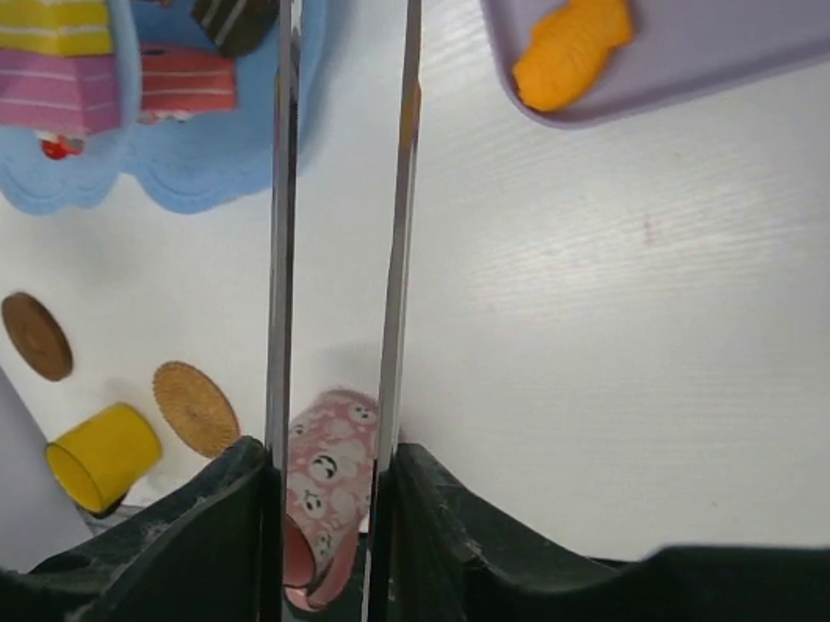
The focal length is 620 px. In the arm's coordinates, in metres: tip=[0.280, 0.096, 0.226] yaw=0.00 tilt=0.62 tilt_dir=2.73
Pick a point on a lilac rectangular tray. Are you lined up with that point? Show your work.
Lilac rectangular tray: at (696, 47)
Going straight down, the gripper lands at: (578, 189)
Error right in the image ≈ 0.032 m
Error up in the image ≈ 0.065 m
Image right, in the arm's axes = (cos(yaw), sin(yaw)) = (cos(0.00), sin(0.00)) = (1.000, 0.000)
Image up, in the arm's axes = (-sin(yaw), cos(yaw)) = (0.000, 1.000)
Move = error right × image right + error up × image up = 0.032 × (1.000, 0.000) + 0.065 × (0.000, 1.000) = (0.032, 0.065) m
Target = tip + move = (0.280, 0.096) + (0.032, 0.065) = (0.312, 0.161) m
Length of the move = √(0.032² + 0.065²) = 0.072 m
Lined up (within 0.02 m)? 0.072 ≥ 0.02, so no
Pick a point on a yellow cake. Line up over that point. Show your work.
Yellow cake: at (46, 27)
Going straight down, the gripper lands at: (578, 189)
Error right in the image ≈ -0.198 m
Error up in the image ≈ 0.069 m
Image right, in the arm's axes = (cos(yaw), sin(yaw)) = (cos(0.00), sin(0.00)) = (1.000, 0.000)
Image up, in the arm's axes = (-sin(yaw), cos(yaw)) = (0.000, 1.000)
Move = error right × image right + error up × image up = -0.198 × (1.000, 0.000) + 0.069 × (0.000, 1.000) = (-0.198, 0.069) m
Target = tip + move = (0.280, 0.096) + (-0.198, 0.069) = (0.082, 0.165) m
Length of the move = √((-0.198)² + 0.069²) = 0.210 m
Lined up to begin with (within 0.02 m)? 0.210 ≥ 0.02, so no
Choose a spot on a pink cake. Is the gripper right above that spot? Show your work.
Pink cake: at (24, 90)
Going straight down, the gripper lands at: (578, 189)
Error right in the image ≈ -0.220 m
Error up in the image ≈ 0.043 m
Image right, in the arm's axes = (cos(yaw), sin(yaw)) = (cos(0.00), sin(0.00)) = (1.000, 0.000)
Image up, in the arm's axes = (-sin(yaw), cos(yaw)) = (0.000, 1.000)
Move = error right × image right + error up × image up = -0.220 × (1.000, 0.000) + 0.043 × (0.000, 1.000) = (-0.220, 0.043) m
Target = tip + move = (0.280, 0.096) + (-0.220, 0.043) = (0.060, 0.139) m
Length of the move = √((-0.220)² + 0.043²) = 0.224 m
Lined up (within 0.02 m)? 0.224 ≥ 0.02, so no
